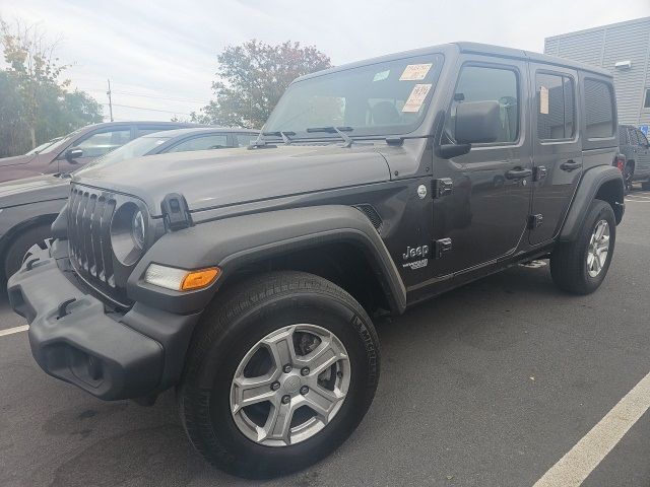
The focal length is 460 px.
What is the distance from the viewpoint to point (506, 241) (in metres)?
3.28

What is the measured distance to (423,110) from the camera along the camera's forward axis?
268 centimetres

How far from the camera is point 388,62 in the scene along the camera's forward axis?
307 cm

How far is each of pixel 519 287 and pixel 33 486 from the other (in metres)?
4.12

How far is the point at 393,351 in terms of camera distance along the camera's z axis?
10.8ft

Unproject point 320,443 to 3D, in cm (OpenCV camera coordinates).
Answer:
(-2, 92, 212)

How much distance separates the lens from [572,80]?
381 centimetres

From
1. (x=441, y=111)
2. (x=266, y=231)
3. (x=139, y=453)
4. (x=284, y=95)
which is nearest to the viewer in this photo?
(x=266, y=231)

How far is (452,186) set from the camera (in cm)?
273

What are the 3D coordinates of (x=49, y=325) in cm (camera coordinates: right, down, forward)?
(-114, 34, 192)

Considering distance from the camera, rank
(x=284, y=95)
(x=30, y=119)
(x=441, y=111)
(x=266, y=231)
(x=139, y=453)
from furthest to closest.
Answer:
1. (x=30, y=119)
2. (x=284, y=95)
3. (x=441, y=111)
4. (x=139, y=453)
5. (x=266, y=231)

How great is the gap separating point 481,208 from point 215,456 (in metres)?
2.12

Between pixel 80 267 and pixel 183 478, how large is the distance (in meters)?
1.16

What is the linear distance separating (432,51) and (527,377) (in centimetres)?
213

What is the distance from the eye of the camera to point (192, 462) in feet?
7.16

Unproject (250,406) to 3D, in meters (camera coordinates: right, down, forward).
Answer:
(-0.33, 0.72, 2.04)

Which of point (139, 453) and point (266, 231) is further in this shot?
point (139, 453)

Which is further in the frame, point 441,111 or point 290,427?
point 441,111

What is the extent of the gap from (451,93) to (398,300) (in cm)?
127

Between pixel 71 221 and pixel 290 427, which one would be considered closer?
pixel 290 427

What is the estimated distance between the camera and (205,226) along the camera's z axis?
1.83 metres

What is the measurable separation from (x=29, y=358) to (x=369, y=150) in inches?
107

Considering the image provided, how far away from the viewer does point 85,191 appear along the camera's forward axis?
7.76 feet
